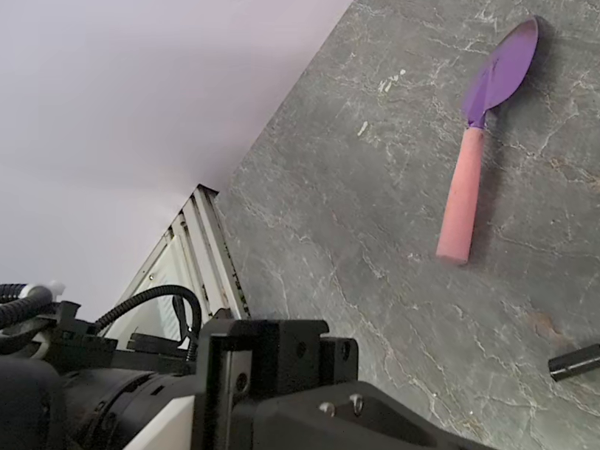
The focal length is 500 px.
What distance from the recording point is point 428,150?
43.8cm

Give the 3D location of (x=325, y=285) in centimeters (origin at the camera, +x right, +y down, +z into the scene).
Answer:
(3.0, 5.4, 49.1)

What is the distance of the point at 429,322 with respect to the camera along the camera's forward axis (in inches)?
15.16

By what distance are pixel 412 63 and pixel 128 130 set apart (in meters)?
0.366

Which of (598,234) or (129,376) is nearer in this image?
(129,376)

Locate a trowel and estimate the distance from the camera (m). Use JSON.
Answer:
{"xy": [466, 182], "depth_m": 0.367}

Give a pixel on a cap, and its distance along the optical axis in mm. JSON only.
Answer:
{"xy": [578, 362], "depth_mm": 278}

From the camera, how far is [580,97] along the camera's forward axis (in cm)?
33.6

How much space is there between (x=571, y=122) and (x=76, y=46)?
0.517 meters

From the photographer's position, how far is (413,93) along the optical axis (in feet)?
1.557

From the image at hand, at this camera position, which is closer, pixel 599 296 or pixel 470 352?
pixel 599 296

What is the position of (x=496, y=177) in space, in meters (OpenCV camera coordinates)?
(0.158, -0.036, 0.374)

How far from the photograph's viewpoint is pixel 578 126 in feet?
1.085

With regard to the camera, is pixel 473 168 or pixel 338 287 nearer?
pixel 473 168

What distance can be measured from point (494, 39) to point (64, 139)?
1.656 feet

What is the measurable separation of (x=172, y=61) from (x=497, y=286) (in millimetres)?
460

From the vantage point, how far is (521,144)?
1.196ft

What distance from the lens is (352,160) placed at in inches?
20.28

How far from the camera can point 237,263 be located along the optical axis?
0.621 meters
